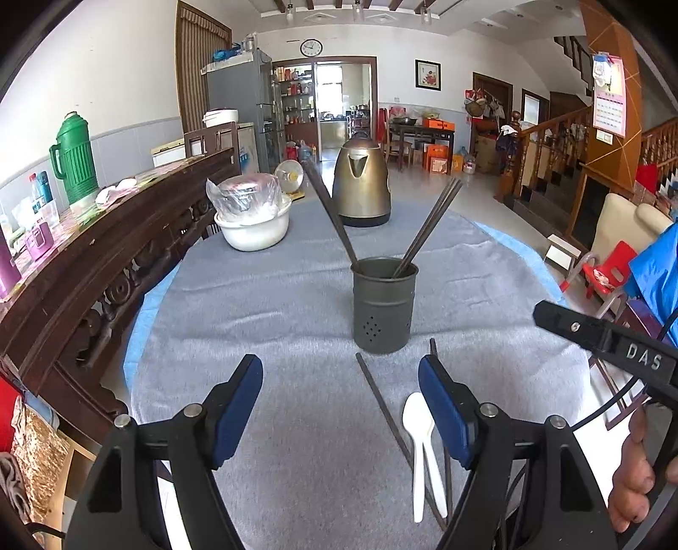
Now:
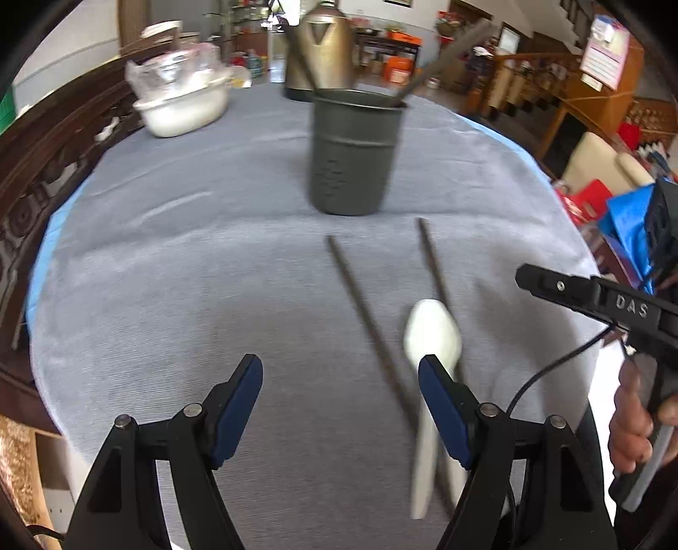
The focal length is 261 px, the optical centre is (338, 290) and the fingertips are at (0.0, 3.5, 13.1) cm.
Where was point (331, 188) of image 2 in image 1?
[371, 336]
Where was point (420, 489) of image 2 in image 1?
[417, 499]
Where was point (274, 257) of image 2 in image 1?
[326, 365]
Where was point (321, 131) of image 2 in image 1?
[359, 295]
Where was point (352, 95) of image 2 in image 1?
[379, 264]
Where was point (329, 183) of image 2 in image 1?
[369, 332]
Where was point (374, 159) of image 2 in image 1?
[396, 313]
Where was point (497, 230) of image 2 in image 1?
[484, 339]
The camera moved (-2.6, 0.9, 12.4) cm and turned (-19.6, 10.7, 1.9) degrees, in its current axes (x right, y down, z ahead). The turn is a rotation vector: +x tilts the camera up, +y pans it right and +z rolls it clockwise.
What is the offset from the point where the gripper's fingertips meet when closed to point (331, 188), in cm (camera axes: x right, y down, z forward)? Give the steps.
In image 1: (371, 336)
Lens distortion: too large to triangulate
Depth by eye ≈ 19.5 cm
Right of the camera ≈ -0.6 cm
Down from the camera ≈ -8.1 cm
Offset = (right, down, depth) - fingertips = (-0.6, -8.1, 19.5) - (0.0, 3.5, 13.1) = (-0.6, -11.6, 6.4) cm
Between the fingers? no
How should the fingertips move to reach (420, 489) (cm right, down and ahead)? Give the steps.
In image 1: (417, 499)
Lens distortion: too large to triangulate
Depth by eye ≈ 11.3 cm
Right of the camera ≈ 4.7 cm
Down from the camera ≈ 11.6 cm
Offset = (right, down, depth) - fingertips = (4.7, 11.6, 11.3) - (0.0, 3.5, 13.1) = (4.7, 8.1, -1.8) cm
Between the fingers? no
